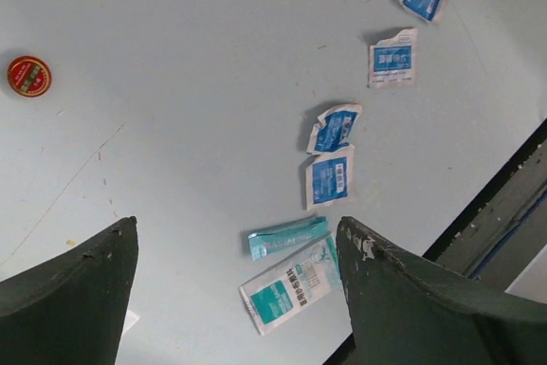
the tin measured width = 0.026 meters
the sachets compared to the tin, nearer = the tin
